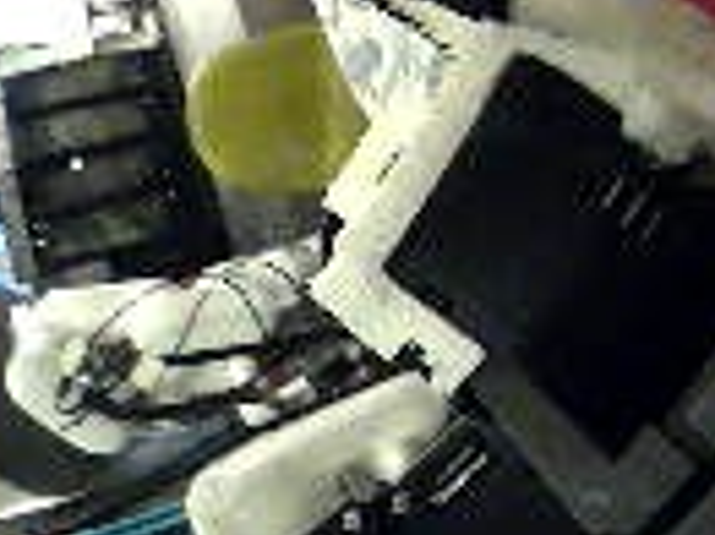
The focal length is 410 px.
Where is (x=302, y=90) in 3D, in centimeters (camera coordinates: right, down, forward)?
(-14.3, -50.4, 110.9)

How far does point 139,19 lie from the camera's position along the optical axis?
348.0cm

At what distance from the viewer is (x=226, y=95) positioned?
1.018m

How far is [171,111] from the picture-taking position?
11.476 ft

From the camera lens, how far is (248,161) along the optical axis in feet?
3.668

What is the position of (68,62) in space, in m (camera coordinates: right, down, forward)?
(-2.607, -1.852, 2.892)

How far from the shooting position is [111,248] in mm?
3400

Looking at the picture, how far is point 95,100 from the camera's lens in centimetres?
313.3

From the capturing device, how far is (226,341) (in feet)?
1.793

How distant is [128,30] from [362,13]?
4382 millimetres

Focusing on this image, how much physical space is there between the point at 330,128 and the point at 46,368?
39.15 inches

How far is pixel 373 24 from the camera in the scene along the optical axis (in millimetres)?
486

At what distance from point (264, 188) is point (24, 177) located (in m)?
3.189

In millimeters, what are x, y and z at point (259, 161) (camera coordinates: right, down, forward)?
(-274, -301, 1131)

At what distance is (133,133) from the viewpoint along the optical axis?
342.4 cm
